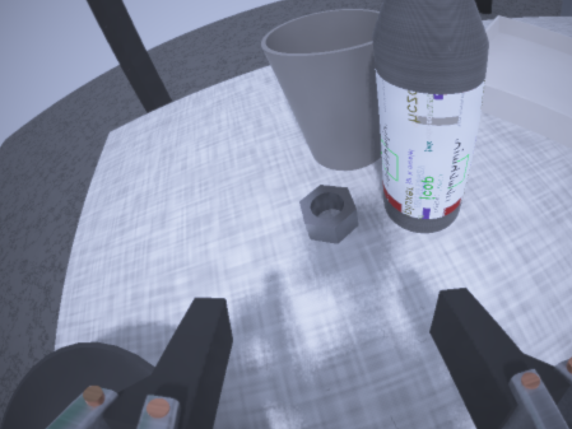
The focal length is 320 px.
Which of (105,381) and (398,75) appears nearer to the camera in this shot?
(398,75)

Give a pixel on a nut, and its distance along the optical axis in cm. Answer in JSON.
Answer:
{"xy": [325, 203], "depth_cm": 20.6}

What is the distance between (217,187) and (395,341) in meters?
0.178

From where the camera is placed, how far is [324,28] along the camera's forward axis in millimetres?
208

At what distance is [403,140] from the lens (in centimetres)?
13.7

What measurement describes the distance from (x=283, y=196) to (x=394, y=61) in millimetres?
136

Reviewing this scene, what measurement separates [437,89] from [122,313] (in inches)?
9.11

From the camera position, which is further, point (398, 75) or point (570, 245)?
point (570, 245)

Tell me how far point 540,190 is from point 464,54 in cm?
14.5

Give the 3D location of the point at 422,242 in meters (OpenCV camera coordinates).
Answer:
(0.081, 0.017, 0.178)

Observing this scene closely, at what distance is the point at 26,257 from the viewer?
1605 millimetres

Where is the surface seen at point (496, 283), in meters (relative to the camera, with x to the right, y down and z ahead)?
(0.117, 0.039, 0.148)

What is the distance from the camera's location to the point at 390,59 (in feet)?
0.364

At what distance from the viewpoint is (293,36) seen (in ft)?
0.677

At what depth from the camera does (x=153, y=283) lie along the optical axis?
8.28 inches

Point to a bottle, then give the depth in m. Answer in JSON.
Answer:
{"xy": [428, 93], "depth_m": 0.110}

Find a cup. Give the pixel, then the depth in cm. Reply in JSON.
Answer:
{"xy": [330, 84], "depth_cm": 16.5}

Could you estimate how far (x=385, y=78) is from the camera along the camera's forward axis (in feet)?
0.399

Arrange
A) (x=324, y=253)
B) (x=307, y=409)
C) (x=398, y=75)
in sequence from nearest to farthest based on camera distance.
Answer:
1. (x=398, y=75)
2. (x=307, y=409)
3. (x=324, y=253)

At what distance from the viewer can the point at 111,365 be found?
0.442 feet
